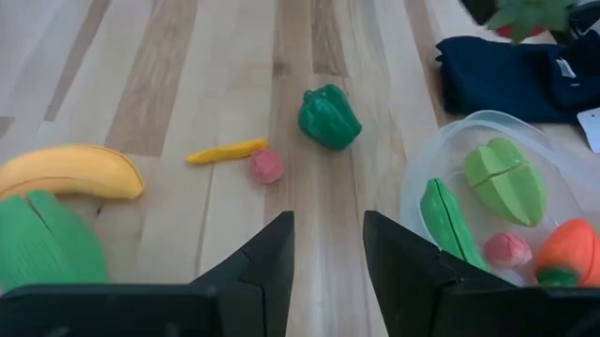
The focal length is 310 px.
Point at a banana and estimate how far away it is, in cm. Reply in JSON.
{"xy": [92, 169], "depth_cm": 20.6}
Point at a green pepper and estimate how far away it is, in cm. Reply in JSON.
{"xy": [328, 122], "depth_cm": 25.1}
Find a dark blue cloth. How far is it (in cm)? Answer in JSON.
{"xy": [502, 78], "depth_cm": 35.4}
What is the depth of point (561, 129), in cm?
34.7
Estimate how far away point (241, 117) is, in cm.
28.2
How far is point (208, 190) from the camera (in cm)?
24.3
